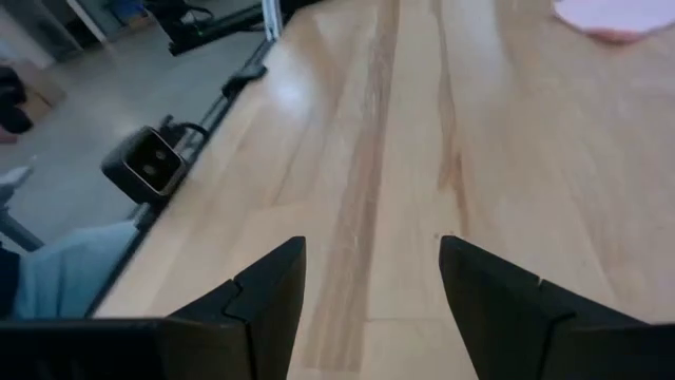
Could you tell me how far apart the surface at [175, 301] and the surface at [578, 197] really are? Approximately 22.1 cm.
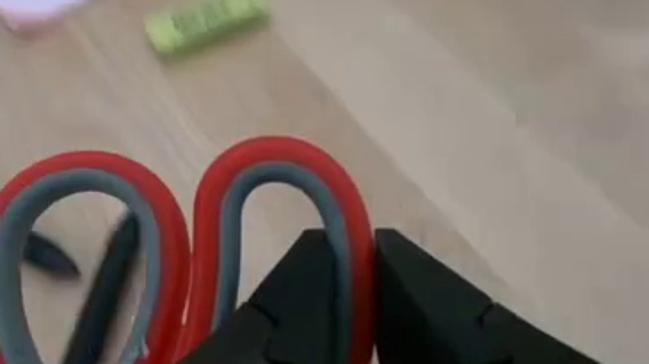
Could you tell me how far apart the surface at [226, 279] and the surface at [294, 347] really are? Approximately 3.4 cm.
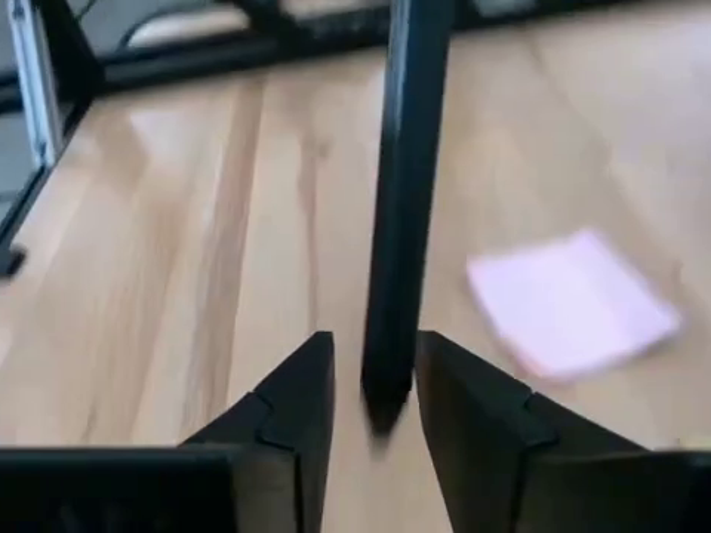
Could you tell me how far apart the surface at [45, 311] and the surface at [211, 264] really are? Approximately 10.8 cm.
